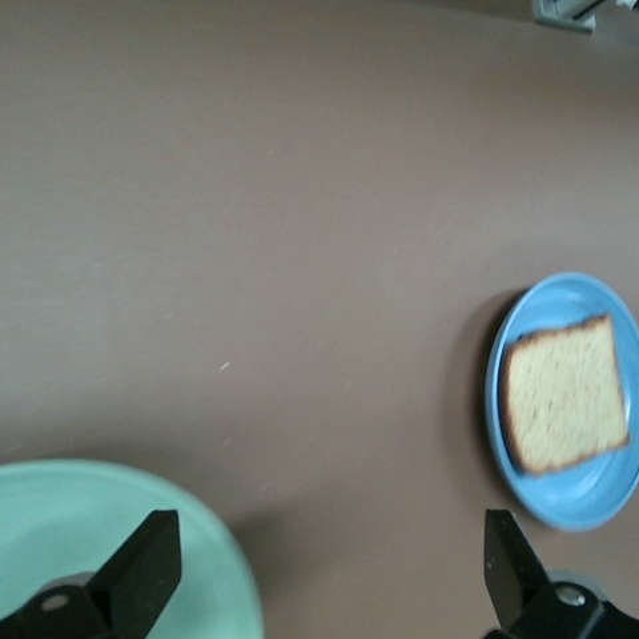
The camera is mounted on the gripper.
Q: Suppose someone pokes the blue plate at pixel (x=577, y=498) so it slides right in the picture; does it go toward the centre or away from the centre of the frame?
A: away from the centre
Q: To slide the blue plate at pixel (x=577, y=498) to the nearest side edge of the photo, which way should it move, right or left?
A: right
